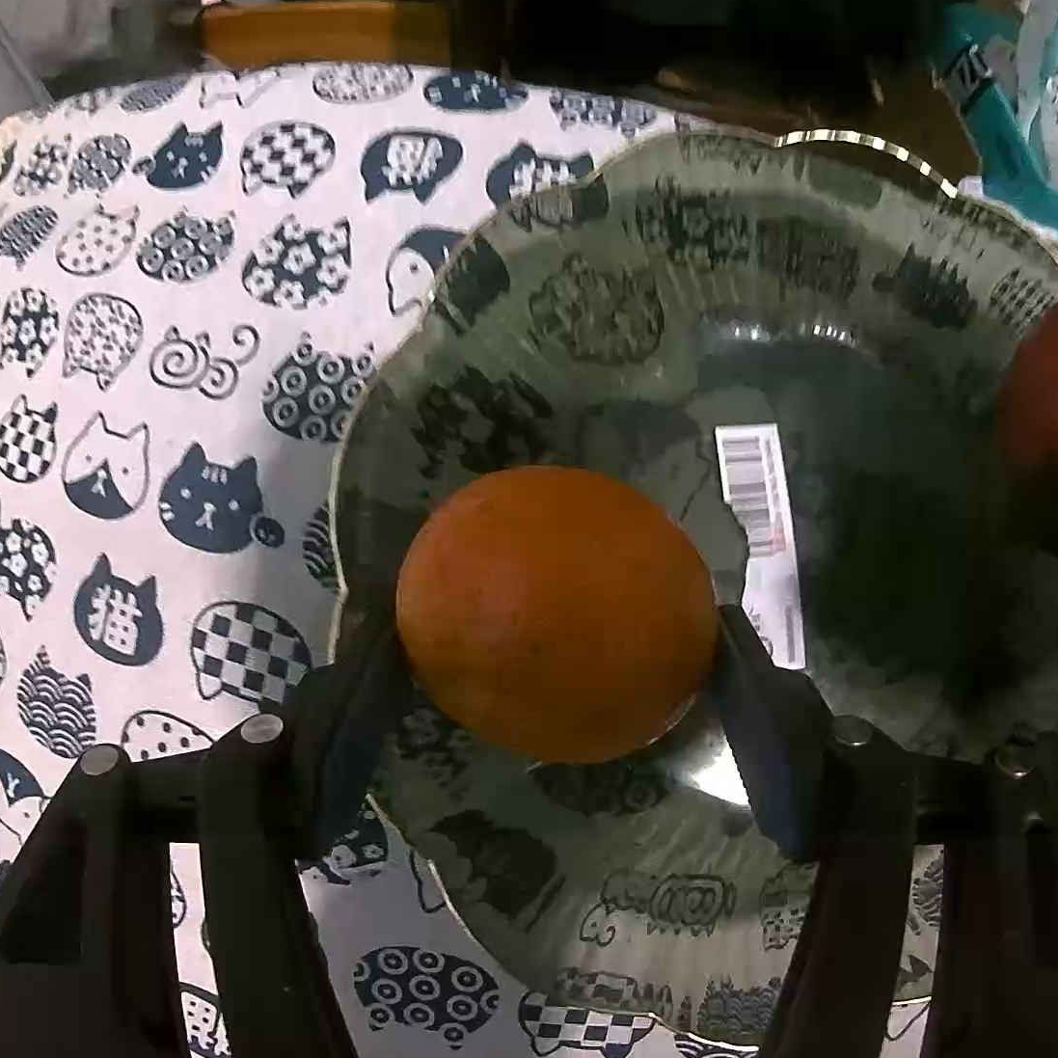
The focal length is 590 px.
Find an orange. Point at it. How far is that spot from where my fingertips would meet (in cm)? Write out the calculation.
Where the fingertips would meet: pixel (552, 612), depth ≈ 13.1 cm
Orange: pixel (555, 602), depth ≈ 9.0 cm
Forward = object depth − fingertip depth = 9.0 − 13.1 = -4.1 cm
Right of the fingertips ≈ 0.0 cm
Down from the fingertips ≈ -1.3 cm
Straight-line distance = √(forward² + right² + down²) = √((-4.1)² + 0.0² + (-1.3)²) = 4.3 cm
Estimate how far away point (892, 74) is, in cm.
40.5
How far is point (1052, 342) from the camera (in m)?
0.091
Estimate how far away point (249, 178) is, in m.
0.189
